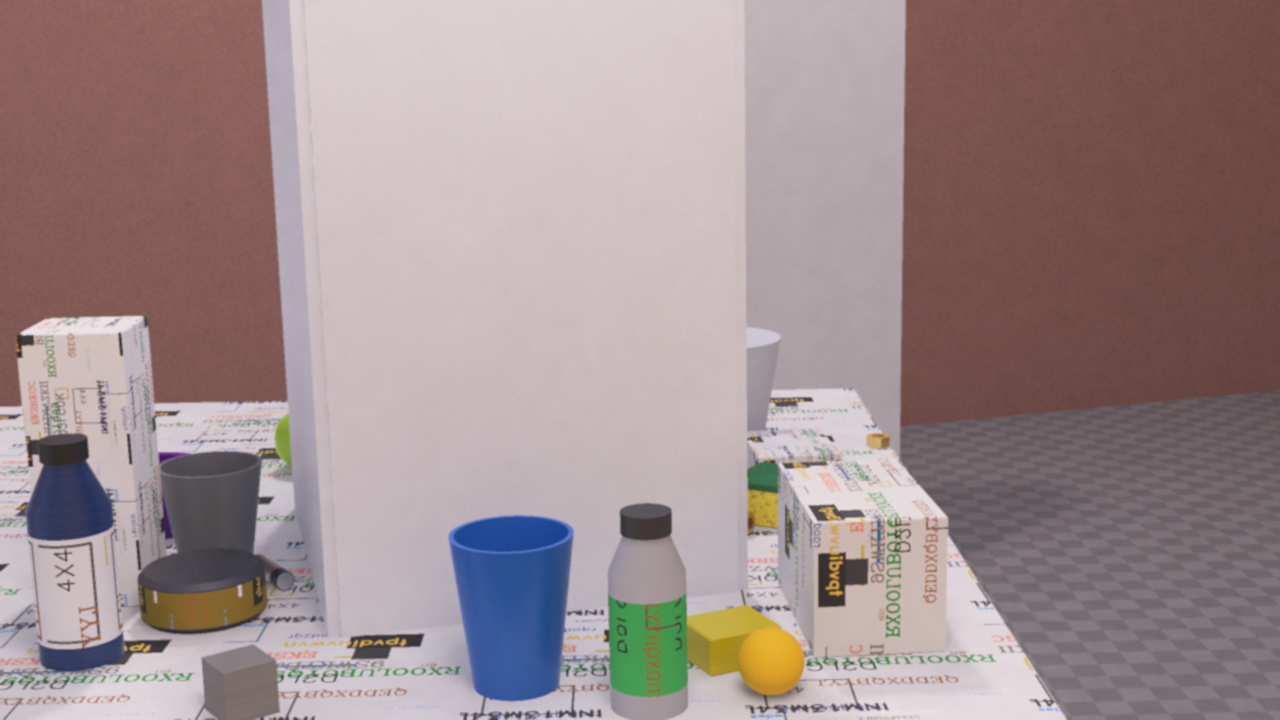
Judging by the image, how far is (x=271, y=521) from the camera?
1344 mm

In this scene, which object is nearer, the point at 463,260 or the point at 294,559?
the point at 463,260

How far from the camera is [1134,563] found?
343.2 cm

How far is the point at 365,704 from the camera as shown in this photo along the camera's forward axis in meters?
0.978

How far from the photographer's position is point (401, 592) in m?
1.091

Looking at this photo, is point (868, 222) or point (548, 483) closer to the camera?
point (548, 483)

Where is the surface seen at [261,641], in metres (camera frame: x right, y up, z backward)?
(-0.249, -0.185, -1.082)

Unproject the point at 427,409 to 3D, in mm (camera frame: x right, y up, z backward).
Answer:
(-139, -32, -1072)

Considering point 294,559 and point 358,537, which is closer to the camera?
point 358,537

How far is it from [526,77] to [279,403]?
2.680 feet

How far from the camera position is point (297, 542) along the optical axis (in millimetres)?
1288

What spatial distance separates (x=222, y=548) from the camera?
116.4cm

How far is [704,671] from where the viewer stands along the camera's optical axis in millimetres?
1014

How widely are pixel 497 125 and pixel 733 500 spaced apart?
1.008ft

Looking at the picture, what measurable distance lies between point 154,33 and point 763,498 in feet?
9.722

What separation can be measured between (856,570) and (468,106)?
0.381 meters

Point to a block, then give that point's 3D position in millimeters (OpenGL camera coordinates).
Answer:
(722, 637), at (51, -170, -1007)

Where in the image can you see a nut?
[878, 440]

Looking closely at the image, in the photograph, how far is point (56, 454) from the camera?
1.020 meters
